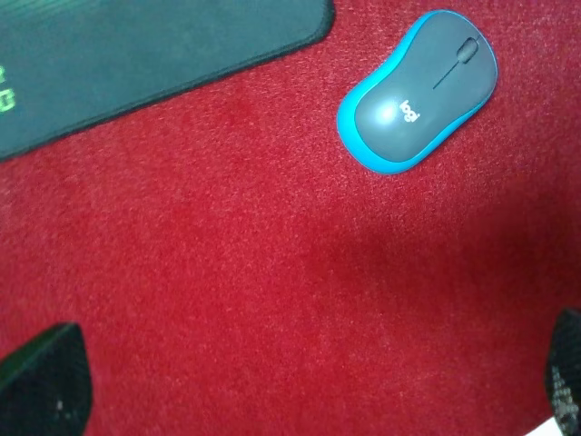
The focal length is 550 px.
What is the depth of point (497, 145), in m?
0.326
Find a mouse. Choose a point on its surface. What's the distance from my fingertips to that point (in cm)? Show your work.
Where the fingertips would meet: at (312, 355), depth ≈ 12.4 cm
Mouse: at (438, 76), depth ≈ 27.9 cm
Forward = object depth − fingertip depth = 27.9 − 12.4 = 15.5 cm
Right of the fingertips ≈ 6.8 cm
Down from the fingertips ≈ -10.3 cm
Straight-line distance = √(forward² + right² + down²) = √(15.5² + 6.8² + (-10.3)²) = 19.8 cm
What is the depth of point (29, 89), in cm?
29.0
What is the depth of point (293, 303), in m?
0.325
